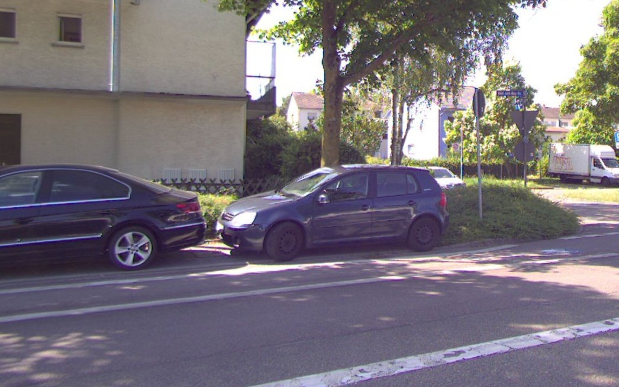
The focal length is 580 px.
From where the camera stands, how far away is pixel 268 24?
15.5 metres

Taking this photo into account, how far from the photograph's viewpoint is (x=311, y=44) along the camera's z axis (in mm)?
15627

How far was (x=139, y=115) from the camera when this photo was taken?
60.1ft

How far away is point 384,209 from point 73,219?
468cm

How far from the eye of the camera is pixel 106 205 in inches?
345

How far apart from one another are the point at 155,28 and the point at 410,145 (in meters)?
47.8

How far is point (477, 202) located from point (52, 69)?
498 inches

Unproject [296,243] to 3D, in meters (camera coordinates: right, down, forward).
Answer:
(-0.18, 0.79, 9.97)

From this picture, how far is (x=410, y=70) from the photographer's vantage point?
18.8 m

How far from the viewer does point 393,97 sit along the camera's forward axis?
20721mm

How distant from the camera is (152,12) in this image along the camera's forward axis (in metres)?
18.2

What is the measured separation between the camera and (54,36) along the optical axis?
17.8 meters

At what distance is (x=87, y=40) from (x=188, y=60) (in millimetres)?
2724

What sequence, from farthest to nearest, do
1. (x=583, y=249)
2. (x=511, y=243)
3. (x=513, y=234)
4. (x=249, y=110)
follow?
(x=249, y=110)
(x=513, y=234)
(x=511, y=243)
(x=583, y=249)

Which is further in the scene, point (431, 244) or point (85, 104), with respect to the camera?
point (85, 104)

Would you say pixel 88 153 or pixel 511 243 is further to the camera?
pixel 88 153

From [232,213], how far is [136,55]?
1024cm

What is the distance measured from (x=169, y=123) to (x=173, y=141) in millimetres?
541

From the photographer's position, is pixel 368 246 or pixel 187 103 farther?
pixel 187 103

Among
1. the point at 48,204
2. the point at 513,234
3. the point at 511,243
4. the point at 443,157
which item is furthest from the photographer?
the point at 443,157

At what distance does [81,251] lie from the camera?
8831mm

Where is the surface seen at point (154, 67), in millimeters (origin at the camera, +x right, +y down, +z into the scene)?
(-4540, -3654, 18301)

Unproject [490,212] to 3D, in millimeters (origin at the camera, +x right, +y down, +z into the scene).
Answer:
(3838, 414, 11979)
